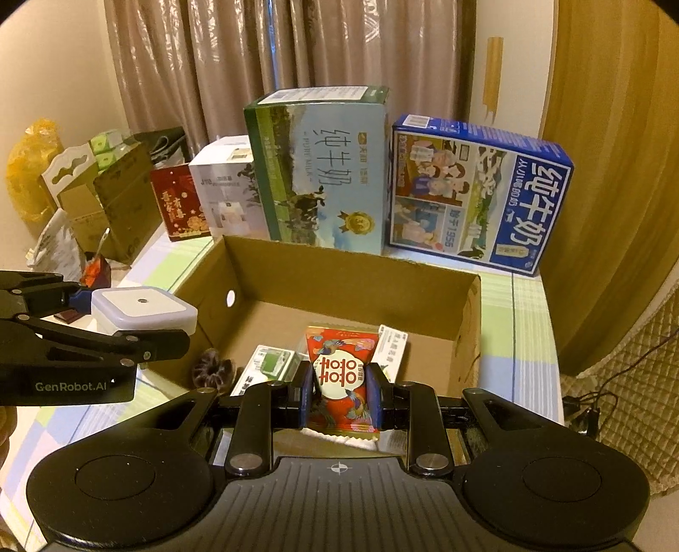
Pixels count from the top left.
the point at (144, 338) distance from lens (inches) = 5.7
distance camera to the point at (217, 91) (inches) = 46.8
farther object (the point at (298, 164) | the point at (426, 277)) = point at (298, 164)
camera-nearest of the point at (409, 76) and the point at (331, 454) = point at (331, 454)
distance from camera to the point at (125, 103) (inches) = 49.9
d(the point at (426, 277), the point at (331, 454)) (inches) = 8.4
